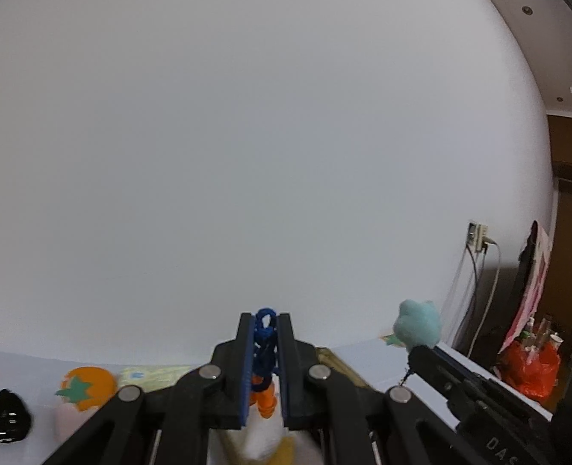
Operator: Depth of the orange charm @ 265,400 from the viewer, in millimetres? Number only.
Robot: 116
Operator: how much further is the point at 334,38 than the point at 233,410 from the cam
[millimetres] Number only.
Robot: 251
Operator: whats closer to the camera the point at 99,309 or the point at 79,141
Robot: point at 79,141
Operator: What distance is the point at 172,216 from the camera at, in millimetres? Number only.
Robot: 303
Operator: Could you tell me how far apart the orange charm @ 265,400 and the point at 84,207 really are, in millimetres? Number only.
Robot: 295
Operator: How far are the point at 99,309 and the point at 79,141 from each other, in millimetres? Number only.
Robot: 223
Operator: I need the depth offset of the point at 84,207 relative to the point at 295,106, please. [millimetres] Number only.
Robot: -80
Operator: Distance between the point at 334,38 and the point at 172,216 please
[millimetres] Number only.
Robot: 349
